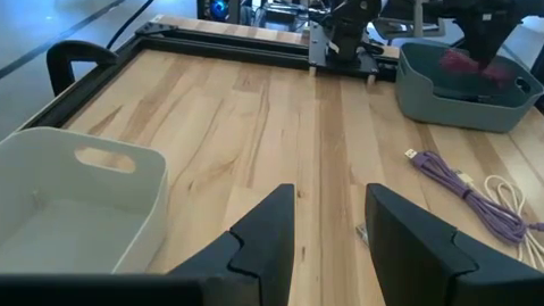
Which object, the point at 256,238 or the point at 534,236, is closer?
the point at 256,238

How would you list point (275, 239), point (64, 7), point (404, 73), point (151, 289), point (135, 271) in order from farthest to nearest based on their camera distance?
1. point (64, 7)
2. point (404, 73)
3. point (135, 271)
4. point (275, 239)
5. point (151, 289)

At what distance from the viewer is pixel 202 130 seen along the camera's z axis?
496 millimetres

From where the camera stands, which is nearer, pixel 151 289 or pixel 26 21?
pixel 151 289

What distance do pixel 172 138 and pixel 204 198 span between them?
119 millimetres

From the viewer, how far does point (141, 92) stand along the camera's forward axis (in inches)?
22.11

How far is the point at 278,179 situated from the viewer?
16.90 inches

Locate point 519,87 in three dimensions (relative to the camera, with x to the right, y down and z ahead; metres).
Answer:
(0.400, -0.106, 0.559)

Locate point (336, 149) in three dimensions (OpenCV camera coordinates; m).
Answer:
(0.086, -0.005, 0.483)

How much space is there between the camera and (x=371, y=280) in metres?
0.329

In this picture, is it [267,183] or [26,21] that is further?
[26,21]

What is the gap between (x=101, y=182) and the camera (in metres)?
0.351

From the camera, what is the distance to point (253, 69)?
25.85 inches

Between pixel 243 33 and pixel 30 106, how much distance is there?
1.838 m

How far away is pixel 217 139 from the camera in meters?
0.482

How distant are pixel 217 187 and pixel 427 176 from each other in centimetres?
25.9

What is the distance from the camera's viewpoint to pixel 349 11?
59.4 cm

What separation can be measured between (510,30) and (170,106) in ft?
1.615

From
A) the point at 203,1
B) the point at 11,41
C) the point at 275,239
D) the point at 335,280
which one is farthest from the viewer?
the point at 11,41

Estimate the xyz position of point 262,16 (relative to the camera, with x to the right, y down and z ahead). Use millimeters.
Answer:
(-67, -1036, 2768)

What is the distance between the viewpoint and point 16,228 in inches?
13.48

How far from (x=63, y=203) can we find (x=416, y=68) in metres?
0.553

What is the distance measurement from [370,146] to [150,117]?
0.993 feet
